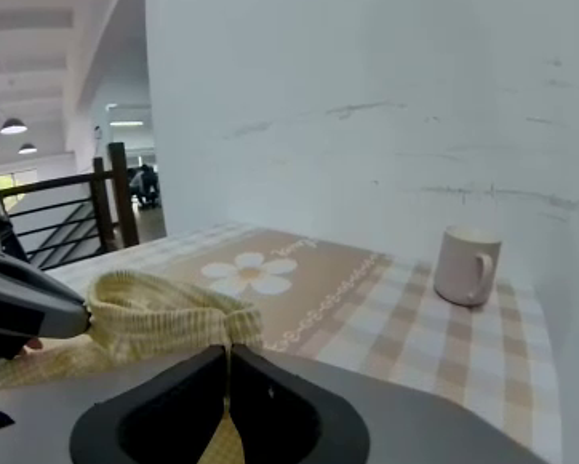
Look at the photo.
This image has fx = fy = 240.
- From the camera's point of view, which is nearer: the spot at (346, 16) or the spot at (43, 45)?
- The spot at (346, 16).
- Estimate how far the spot at (408, 76) lies from the spot at (419, 167) in the physical scene. I need it in centimetres.
- ~13.6 centimetres.
- Tell me if the spot at (419, 167) is beyond 90 centimetres from the camera. Return a boolean.
- False
- If I'm looking through this camera, how far away is the spot at (189, 80) in centimetres?
- ~62.2 centimetres.
- If you stretched a string from the spot at (346, 16) straight to the spot at (189, 80), how long would it be in centimetres?
- ~50.6 centimetres.
